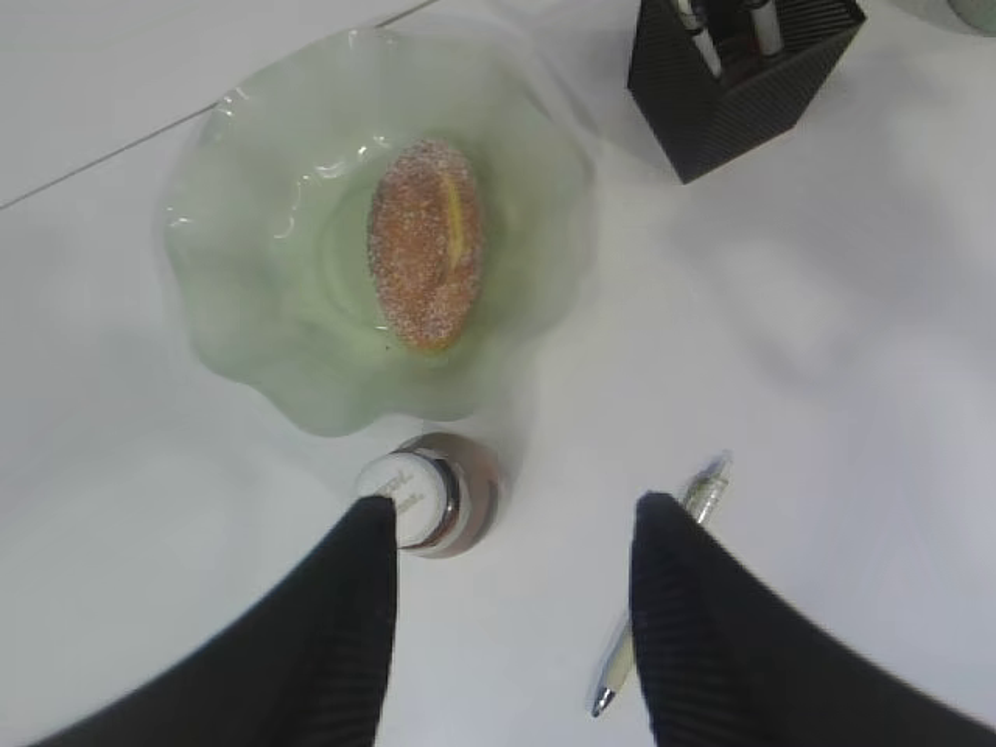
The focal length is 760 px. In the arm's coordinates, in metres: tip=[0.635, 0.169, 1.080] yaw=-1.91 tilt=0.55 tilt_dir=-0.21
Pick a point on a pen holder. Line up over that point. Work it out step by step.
Pen holder: pixel (707, 120)
Spot straight below the gripper: (547, 503)
Offset right in the image ≈ 0.079 m
Offset up in the image ≈ 0.183 m
Image right, in the arm's axes = (cos(yaw), sin(yaw)) = (cos(-1.91), sin(-1.91)) = (-0.333, -0.943)
Image up, in the arm's axes = (-sin(yaw), cos(yaw)) = (0.943, -0.333)
Move = offset right × image right + offset up × image up = 0.079 × (-0.333, -0.943) + 0.183 × (0.943, -0.333) = (0.146, -0.135) m
New position = tip + move = (0.635, 0.169) + (0.146, -0.135) = (0.781, 0.034) m
Distance to move = √(0.146² + (-0.135)²) = 0.199 m
Lined up to begin with (within 0.02 m)? 0.199 ≥ 0.02, so no
